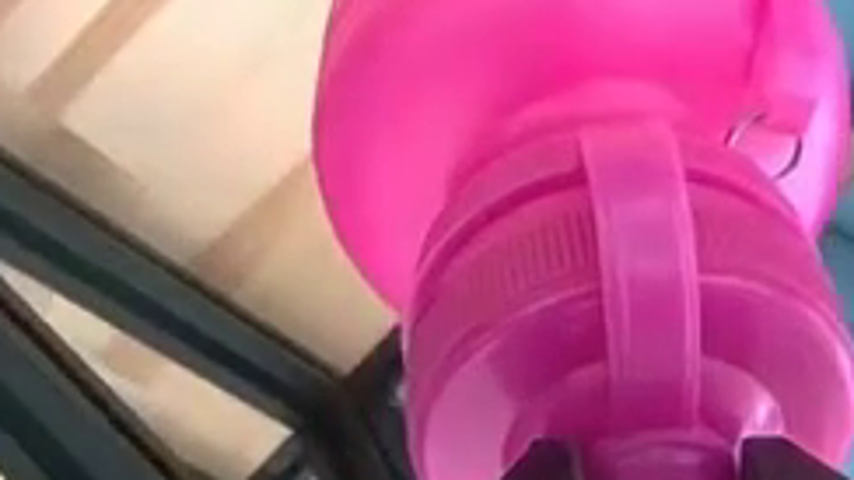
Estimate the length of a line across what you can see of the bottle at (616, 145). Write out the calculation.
True span: about 6.7 cm
Opposite edges: (317, 160), (845, 135)
Span in pixels = sqrt((845 - 317)^2 + (160 - 135)^2) = 529 px
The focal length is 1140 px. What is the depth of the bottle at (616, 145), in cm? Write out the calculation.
Distance = focal length * true span / span in pixels = 1140 * 6.7 / 529 = 14.4 cm
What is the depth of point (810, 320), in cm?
11.1
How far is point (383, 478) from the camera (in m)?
0.355
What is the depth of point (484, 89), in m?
0.135
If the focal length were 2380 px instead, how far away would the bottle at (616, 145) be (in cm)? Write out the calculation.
Distance = focal length * true span / span in pixels = 2380 * 6.7 / 529 = 30.1 cm
